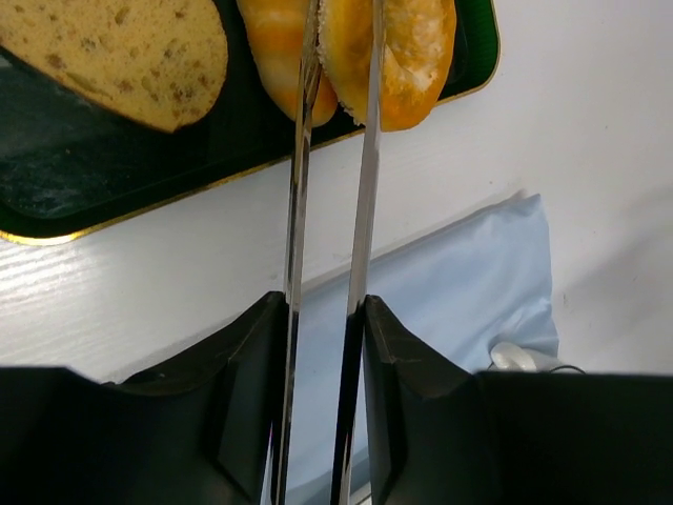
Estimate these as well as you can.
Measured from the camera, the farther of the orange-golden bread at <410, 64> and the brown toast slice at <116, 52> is the orange-golden bread.
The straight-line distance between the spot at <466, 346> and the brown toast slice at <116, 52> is 29 cm.
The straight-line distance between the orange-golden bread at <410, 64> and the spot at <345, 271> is 13 cm.
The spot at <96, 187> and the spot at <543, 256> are 31 cm apart.
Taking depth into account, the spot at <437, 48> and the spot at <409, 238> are 13 cm apart.
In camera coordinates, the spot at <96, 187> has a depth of 20 cm.
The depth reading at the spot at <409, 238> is 29 cm.
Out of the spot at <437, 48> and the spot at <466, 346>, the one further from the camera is the spot at <466, 346>.
